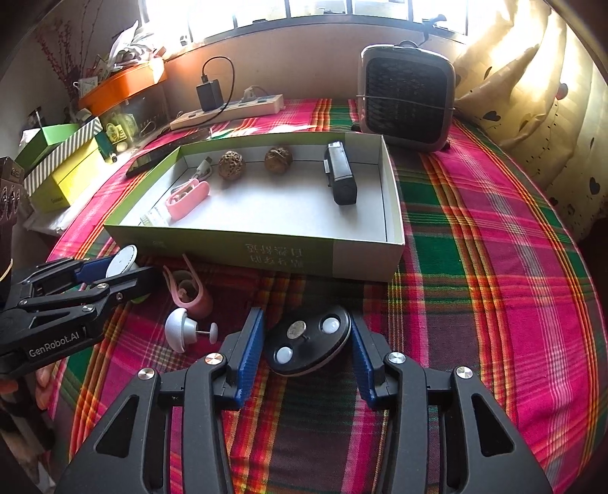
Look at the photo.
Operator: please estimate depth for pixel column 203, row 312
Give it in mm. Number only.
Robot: 129
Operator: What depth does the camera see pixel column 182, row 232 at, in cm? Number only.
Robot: 13.6
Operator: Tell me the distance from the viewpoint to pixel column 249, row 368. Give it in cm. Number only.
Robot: 8.2
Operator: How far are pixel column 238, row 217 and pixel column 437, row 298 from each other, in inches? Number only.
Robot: 6.4
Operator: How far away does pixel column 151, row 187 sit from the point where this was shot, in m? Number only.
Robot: 0.208
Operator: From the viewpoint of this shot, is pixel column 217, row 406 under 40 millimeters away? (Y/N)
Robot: N
